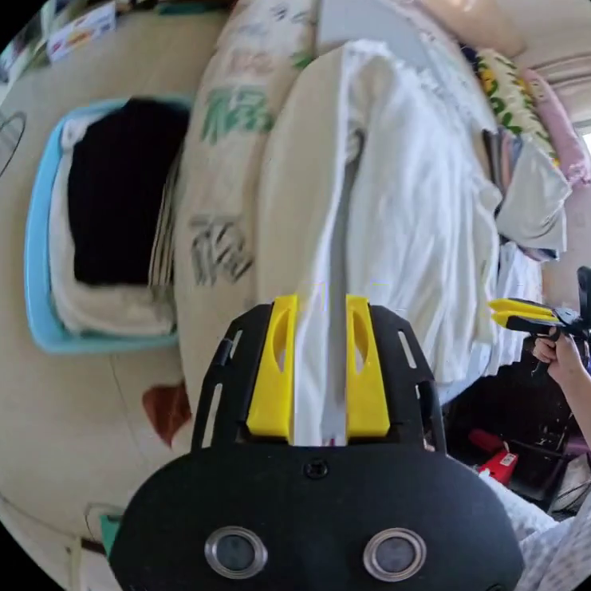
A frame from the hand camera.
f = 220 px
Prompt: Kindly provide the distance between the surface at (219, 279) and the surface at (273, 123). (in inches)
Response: approximately 7.0 in

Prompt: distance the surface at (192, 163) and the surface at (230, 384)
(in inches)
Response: approximately 9.3 in

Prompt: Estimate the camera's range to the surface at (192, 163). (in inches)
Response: approximately 8.2 in

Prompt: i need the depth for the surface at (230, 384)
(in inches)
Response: approximately 3.0 in

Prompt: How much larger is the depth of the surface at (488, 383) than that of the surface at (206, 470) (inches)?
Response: approximately 35.5 in

